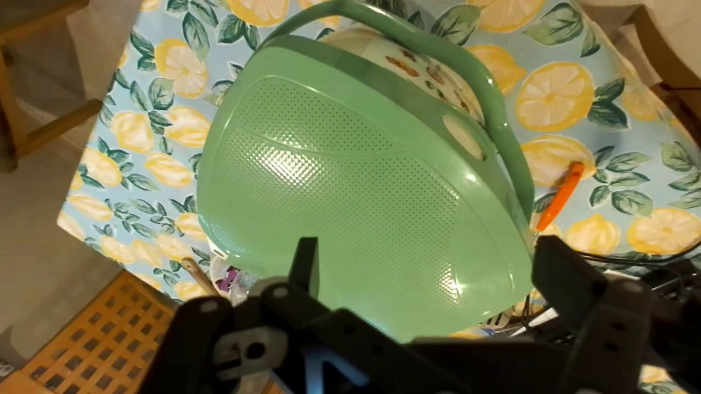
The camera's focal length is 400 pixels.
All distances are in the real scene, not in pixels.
The direct distance between the point at (392, 235) and the point at (256, 41) works out to 12.8 in.
Between the point at (129, 88) and the point at (42, 17), the object deeper in the scene is the point at (42, 17).
Comparing the point at (526, 167) with the point at (649, 239), the nearer to the camera is the point at (526, 167).
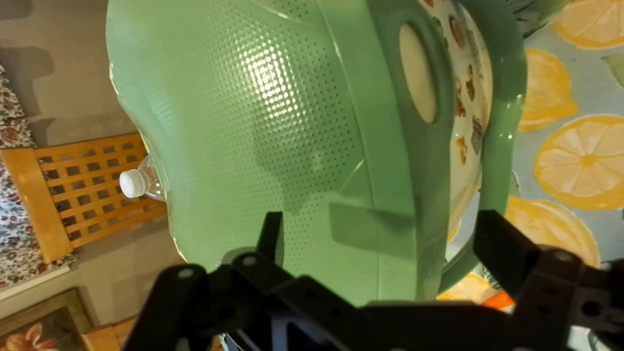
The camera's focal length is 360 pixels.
The direct distance between the point at (426, 234) and the point at (170, 278) works out to 4.3 in.
Between the point at (170, 278) and the point at (10, 195), the object deeper in the scene is the point at (10, 195).
Comparing the point at (11, 62) with the point at (567, 231), the nearer to the camera is the point at (567, 231).
